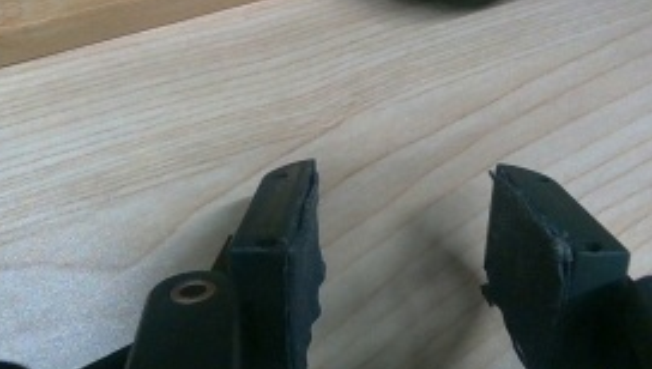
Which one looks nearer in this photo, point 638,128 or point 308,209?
point 308,209

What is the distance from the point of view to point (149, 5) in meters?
0.136

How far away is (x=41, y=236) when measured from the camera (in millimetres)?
110

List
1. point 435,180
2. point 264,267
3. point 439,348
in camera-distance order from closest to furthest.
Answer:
point 264,267
point 439,348
point 435,180

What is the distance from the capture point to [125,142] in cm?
12.3

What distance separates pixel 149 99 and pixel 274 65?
3.2 centimetres

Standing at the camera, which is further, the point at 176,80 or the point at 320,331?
the point at 176,80

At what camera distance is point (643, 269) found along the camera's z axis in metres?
0.114

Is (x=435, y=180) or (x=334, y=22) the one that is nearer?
(x=435, y=180)

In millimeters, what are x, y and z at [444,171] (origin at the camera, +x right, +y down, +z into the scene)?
(29, -3, 124)

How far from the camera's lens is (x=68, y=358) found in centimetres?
9.8

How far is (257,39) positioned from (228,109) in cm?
2.5

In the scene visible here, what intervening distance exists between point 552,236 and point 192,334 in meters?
0.049

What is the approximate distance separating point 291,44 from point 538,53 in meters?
0.071

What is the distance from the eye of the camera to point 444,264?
0.112 meters

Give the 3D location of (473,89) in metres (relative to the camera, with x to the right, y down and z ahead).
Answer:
(0.040, -0.026, 0.139)

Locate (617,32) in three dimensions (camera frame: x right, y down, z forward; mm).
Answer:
(90, -47, 155)

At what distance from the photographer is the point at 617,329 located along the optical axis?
6.7 cm

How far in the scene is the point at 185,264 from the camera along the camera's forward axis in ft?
0.356

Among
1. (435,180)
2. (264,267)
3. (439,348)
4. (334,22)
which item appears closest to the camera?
(264,267)

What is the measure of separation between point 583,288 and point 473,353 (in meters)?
0.040

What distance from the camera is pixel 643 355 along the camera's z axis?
0.193ft

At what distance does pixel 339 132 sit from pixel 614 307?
0.250ft
